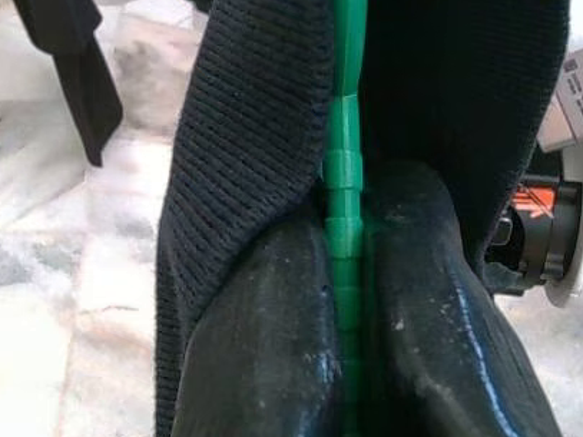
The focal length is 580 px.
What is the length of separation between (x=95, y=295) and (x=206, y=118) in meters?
0.931

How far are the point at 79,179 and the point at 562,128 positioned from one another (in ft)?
3.321

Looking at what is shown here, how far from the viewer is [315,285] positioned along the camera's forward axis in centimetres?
6.3

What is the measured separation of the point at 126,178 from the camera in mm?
1063

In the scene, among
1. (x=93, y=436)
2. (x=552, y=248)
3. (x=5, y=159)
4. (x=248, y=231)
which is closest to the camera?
(x=248, y=231)

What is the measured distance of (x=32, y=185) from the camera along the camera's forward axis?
103.8 cm

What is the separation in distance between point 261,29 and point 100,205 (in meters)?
1.018

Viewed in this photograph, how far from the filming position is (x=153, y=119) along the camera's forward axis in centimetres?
113.8

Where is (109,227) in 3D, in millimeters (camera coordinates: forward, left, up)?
(1008, 322, -14)

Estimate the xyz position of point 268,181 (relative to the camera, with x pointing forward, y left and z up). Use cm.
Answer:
(7.0, 0.3, 0.5)

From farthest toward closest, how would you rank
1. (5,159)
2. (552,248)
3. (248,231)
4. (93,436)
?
(5,159)
(93,436)
(552,248)
(248,231)

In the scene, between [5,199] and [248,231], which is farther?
[5,199]

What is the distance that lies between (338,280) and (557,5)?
4.9 centimetres

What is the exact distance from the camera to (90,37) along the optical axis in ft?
3.021

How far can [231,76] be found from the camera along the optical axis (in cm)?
7.4

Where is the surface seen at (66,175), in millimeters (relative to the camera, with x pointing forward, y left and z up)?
(1054, 420, 81)

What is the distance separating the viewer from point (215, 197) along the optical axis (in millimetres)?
74

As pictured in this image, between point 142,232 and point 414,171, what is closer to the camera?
point 414,171

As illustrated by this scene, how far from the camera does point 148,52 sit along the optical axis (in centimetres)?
123.4

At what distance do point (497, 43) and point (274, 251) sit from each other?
1.94 inches

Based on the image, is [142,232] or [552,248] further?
[142,232]

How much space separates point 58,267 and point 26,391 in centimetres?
20.3

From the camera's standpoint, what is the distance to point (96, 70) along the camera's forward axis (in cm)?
97.9
